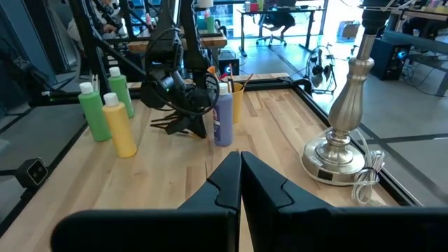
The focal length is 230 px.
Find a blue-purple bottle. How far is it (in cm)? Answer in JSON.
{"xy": [222, 109], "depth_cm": 54.2}
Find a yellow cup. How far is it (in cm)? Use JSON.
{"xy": [239, 103], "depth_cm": 66.4}
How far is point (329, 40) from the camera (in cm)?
424.9
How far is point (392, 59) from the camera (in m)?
2.948
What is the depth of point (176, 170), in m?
0.525
